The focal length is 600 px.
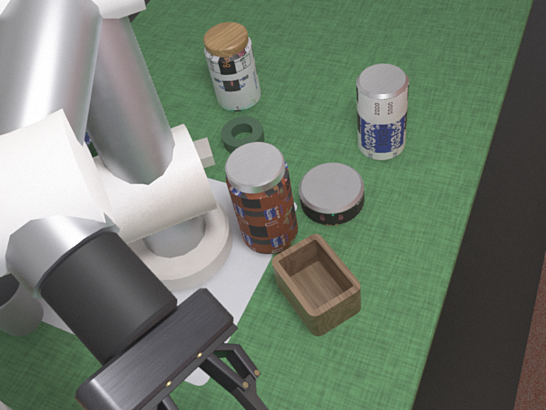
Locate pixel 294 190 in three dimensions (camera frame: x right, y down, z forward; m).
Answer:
(0.030, -0.019, 0.830)

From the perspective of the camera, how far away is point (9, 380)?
71.1cm

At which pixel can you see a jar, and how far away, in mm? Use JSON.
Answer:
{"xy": [232, 66], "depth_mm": 866}

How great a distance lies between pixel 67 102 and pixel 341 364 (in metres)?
0.401

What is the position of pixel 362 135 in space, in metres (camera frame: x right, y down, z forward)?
(0.121, -0.094, 0.821)

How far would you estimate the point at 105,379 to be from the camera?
1.339 ft

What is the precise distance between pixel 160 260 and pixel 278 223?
154mm

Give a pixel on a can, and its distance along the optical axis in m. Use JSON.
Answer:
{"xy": [381, 111], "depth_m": 0.764}

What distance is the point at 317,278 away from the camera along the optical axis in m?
0.737

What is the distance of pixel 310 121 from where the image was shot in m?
0.907

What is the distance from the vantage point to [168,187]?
0.649 metres

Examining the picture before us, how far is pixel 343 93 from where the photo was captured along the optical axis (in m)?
0.935

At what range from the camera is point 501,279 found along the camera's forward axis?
171.1cm

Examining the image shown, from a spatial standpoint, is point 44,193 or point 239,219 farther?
point 239,219

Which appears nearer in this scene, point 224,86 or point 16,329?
point 16,329

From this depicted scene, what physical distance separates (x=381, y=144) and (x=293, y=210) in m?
0.165

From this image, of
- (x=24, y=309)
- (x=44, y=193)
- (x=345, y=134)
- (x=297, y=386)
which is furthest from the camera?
(x=345, y=134)

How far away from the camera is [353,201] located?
76.2 cm

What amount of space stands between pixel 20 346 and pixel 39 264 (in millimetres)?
367

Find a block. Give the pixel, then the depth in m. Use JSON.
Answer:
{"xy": [204, 152], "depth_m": 0.870}
